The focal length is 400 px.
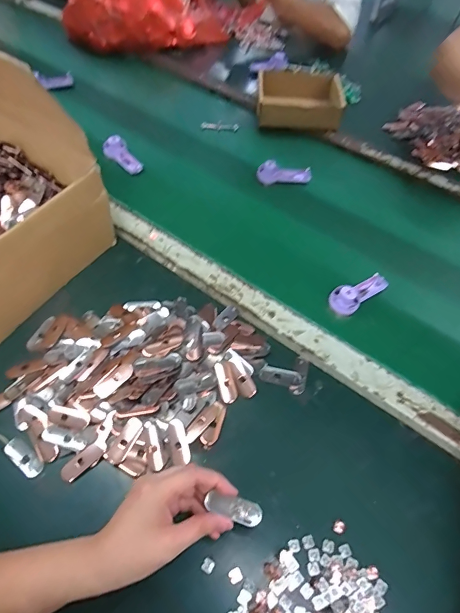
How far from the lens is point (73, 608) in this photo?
34.9 cm

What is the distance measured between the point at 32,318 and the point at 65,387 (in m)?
0.120

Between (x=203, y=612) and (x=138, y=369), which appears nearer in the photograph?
(x=203, y=612)

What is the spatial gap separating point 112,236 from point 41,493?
0.346 m

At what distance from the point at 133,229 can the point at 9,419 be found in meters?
0.315

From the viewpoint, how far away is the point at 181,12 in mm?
933

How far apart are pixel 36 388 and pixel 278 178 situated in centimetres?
50.9

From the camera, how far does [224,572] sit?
0.377 m

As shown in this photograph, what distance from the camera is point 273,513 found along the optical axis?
40.9 centimetres

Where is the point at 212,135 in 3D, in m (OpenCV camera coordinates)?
(-0.035, -0.336, 0.791)

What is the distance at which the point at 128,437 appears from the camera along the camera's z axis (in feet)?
1.431

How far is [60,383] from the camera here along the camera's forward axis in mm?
468

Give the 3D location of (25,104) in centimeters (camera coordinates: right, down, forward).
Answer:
(-24.2, -23.9, 47.9)

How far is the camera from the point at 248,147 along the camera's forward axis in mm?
777

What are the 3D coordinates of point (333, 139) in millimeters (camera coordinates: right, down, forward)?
(204, -331, 799)

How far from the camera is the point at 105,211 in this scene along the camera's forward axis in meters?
0.550

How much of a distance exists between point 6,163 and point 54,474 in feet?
1.378

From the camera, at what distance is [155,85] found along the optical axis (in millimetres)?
925

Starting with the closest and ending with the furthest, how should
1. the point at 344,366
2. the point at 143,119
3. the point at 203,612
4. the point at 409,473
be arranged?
the point at 203,612
the point at 409,473
the point at 344,366
the point at 143,119

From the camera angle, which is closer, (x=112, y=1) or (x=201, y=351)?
(x=201, y=351)

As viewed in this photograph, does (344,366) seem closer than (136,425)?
No

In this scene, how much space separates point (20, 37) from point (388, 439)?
1.304m

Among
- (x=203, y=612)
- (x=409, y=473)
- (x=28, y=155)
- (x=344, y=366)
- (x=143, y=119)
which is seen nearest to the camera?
(x=203, y=612)
